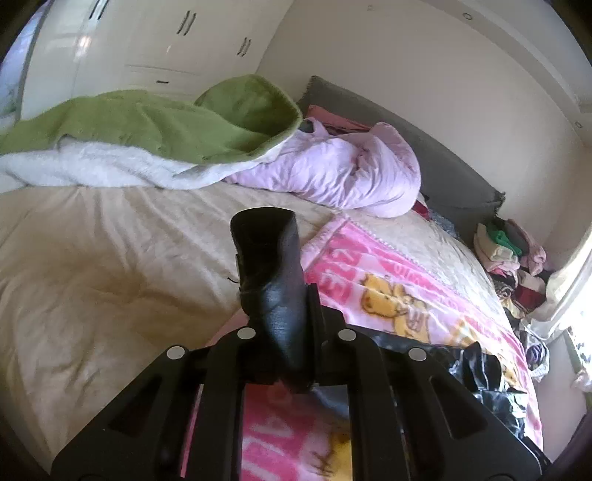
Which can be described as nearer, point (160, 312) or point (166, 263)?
point (160, 312)

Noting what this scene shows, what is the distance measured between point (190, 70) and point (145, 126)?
1678mm

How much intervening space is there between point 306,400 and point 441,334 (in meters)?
0.39

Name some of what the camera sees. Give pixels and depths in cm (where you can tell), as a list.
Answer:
- cream bedspread [93,266]
- lilac duvet [333,174]: 73.3 cm

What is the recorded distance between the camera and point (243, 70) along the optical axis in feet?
6.44

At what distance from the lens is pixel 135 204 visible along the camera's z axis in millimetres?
364

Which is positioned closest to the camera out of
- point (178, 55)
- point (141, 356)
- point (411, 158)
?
point (141, 356)

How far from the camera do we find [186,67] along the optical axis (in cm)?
136.2

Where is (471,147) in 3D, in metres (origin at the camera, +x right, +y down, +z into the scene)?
(1.684, -0.844, 1.586)

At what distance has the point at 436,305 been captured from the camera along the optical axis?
20.02 inches

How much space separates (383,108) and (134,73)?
2.13 m

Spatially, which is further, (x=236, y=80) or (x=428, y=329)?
(x=236, y=80)

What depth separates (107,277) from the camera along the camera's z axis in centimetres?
22.6

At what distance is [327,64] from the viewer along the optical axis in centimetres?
182.8

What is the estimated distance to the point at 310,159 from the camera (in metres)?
0.67

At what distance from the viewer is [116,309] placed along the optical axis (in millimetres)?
204

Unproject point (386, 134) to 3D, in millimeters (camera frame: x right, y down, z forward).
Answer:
(551, -614, 1204)

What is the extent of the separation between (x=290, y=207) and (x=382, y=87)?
191.1cm
